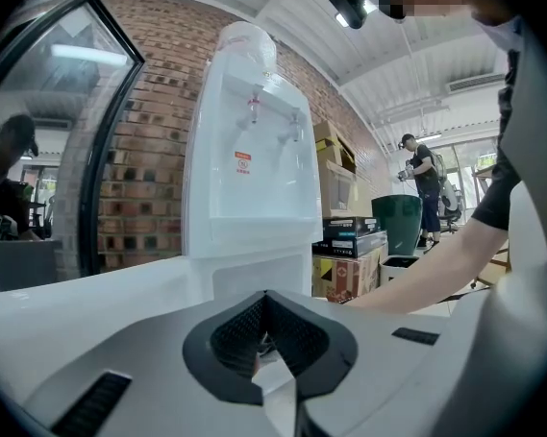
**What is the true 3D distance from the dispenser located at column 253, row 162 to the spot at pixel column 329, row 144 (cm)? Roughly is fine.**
47

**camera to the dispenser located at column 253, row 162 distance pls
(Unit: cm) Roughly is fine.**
28

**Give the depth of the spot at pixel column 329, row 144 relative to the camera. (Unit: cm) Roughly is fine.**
58

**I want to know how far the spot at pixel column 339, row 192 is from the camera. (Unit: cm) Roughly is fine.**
57

